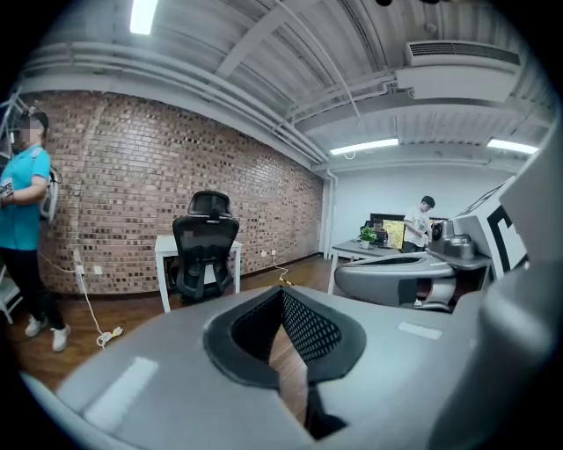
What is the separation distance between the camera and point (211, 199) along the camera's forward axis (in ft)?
2.883

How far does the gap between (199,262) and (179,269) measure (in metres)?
0.172

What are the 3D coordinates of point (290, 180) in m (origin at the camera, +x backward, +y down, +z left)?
(-2.732, -0.886, -0.200)

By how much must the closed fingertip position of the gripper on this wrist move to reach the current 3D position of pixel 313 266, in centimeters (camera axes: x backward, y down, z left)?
(-276.0, 95.8, -72.3)

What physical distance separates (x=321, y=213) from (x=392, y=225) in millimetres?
1933

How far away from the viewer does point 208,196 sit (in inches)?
34.30

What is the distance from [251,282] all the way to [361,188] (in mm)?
3380

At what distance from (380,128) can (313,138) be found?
1.424 meters

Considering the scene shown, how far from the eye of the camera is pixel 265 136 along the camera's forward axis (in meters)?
2.119

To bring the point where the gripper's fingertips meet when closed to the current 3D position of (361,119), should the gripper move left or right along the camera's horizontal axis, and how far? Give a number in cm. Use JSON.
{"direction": "right", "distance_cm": 116.4}

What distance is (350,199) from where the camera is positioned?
3.279 m

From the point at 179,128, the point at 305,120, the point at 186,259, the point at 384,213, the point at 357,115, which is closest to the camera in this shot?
the point at 186,259

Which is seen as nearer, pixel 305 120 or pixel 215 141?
pixel 215 141

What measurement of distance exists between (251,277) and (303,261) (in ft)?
4.897

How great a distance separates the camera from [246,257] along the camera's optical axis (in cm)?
206.5

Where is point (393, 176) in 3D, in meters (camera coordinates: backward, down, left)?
(-2.628, -1.153, -2.805)

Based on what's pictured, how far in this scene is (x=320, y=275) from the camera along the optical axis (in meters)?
2.381

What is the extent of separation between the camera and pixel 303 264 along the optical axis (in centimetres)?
295.7

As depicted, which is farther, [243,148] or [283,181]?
[283,181]

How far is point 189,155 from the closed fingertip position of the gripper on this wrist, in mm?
1869

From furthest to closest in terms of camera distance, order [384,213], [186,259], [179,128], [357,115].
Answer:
[384,213]
[357,115]
[179,128]
[186,259]

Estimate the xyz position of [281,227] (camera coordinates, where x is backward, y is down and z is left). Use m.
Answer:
(-2.627, 0.099, -0.012)

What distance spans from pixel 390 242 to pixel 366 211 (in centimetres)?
158.3

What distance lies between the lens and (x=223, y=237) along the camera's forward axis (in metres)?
1.029

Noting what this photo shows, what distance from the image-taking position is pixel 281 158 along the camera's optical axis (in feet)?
8.114

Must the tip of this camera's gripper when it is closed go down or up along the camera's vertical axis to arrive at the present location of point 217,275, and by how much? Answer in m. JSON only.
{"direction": "down", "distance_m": 0.390}

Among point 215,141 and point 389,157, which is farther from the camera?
point 389,157
